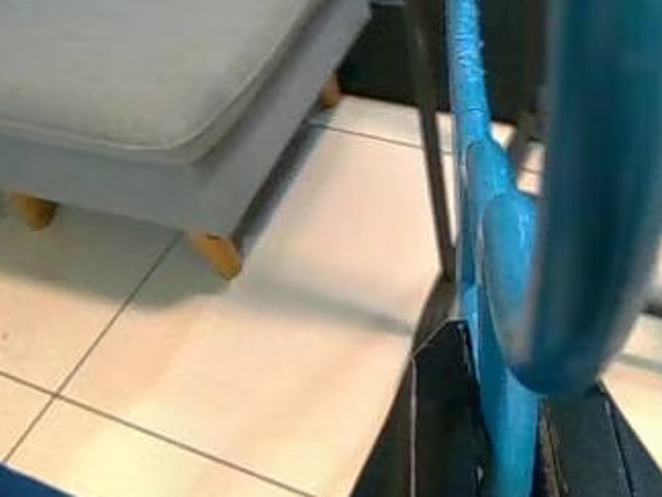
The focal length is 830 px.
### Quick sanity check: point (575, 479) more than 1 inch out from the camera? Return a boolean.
true

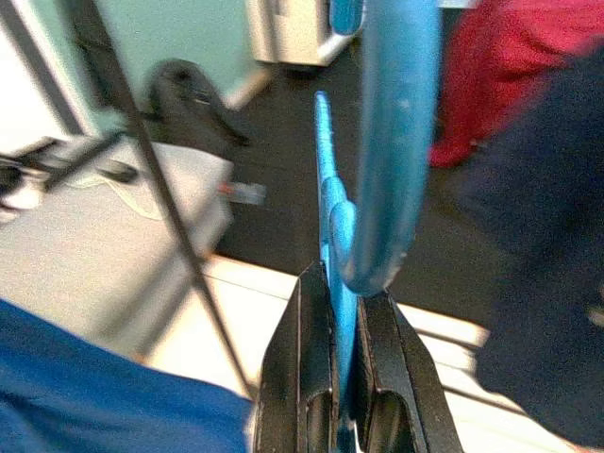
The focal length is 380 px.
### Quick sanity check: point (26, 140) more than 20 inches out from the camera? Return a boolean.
true

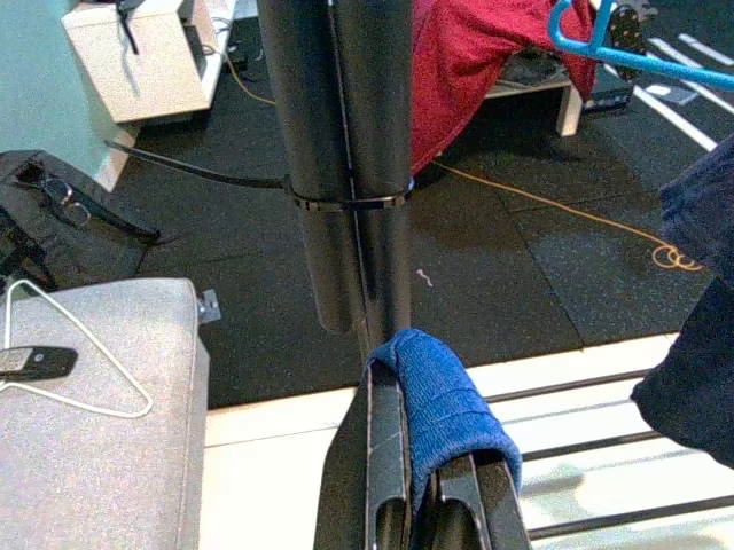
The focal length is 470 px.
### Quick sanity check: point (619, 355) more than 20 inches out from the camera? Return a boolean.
true

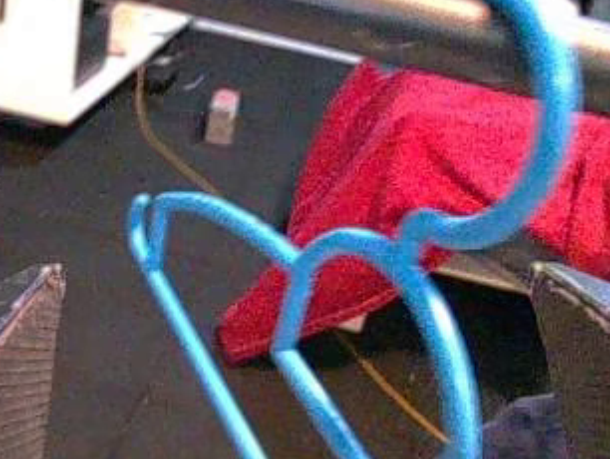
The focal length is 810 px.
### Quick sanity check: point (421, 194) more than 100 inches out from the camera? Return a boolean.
false

